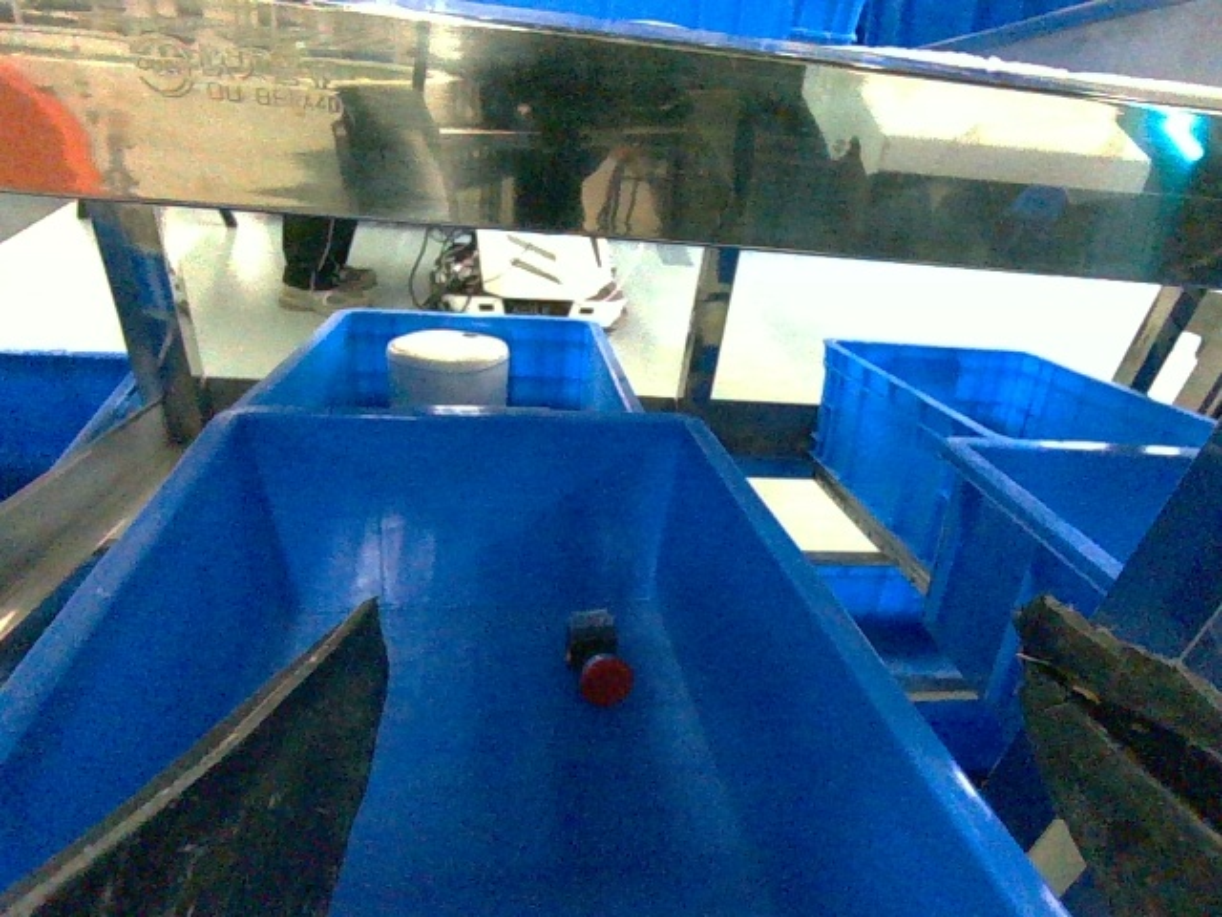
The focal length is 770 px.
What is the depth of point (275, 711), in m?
0.08
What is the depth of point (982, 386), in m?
1.11
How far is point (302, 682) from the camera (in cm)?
8.0
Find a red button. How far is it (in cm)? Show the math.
Location: (596, 661)
Endpoints: (579, 681), (632, 681)
Span in pixels = 632 - 579 = 53 px
Real span ≈ 3.7 cm
Distance = focal length × real span / span in pixels = 770 × 3.7 / 53 = 53.8 cm
